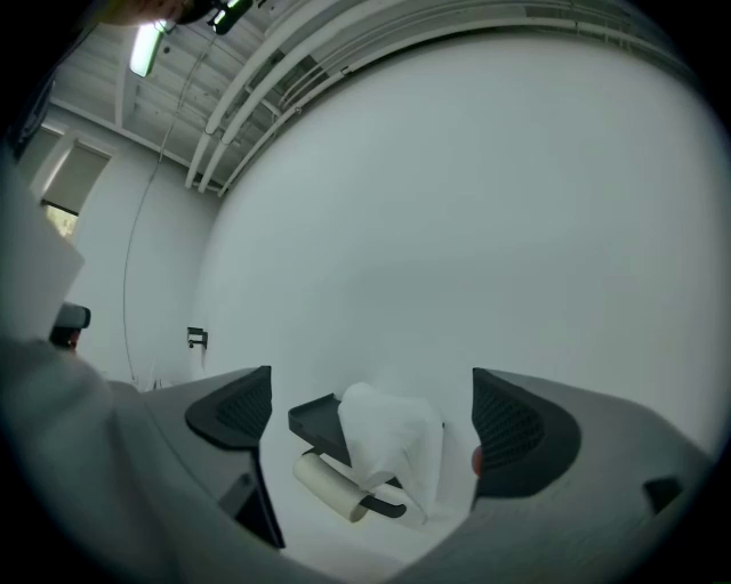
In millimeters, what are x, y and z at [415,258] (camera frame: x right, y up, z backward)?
(67, 39, -234)

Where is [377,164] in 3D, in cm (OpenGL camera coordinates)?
(2.3, 25.9, -32.3)

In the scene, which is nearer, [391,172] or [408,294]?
[408,294]

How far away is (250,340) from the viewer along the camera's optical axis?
429 mm

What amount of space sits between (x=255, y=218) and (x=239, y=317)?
434 millimetres

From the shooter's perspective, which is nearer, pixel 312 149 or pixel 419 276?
pixel 419 276

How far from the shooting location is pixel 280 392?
316mm

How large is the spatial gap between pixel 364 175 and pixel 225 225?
1.319m

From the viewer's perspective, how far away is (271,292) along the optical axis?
415 millimetres

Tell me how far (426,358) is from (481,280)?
11.5 centimetres

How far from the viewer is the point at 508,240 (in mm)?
173

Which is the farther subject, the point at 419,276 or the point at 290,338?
the point at 290,338

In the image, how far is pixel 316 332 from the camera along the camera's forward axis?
297 mm

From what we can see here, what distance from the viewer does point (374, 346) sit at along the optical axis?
234 millimetres

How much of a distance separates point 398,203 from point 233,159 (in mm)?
2432

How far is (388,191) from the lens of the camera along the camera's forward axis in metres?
0.288

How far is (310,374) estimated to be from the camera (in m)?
0.283

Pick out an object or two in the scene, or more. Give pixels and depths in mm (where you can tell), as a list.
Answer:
- dark wall-mounted holder (320,423): 159 mm
- thin toilet paper roll (329,485)
